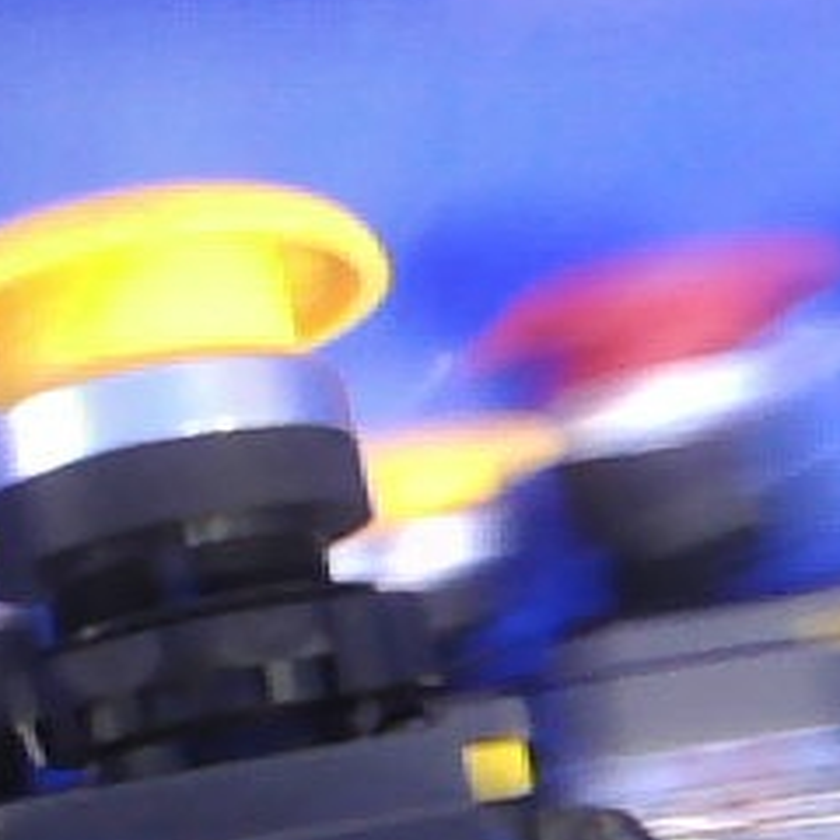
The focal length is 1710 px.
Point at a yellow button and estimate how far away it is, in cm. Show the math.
Position in the image: (152, 274)
Edges: (111, 193), (143, 361)
Size in the image = sqrt((143 - 111)^2 + (361 - 193)^2) = 171 px
True size: about 1.1 cm
Distance from the camera = focal length * true size / size in the image = 1710 * 1.1 / 171 = 11.0 cm
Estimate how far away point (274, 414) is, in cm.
11.1
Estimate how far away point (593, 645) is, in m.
0.222
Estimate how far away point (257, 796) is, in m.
0.107
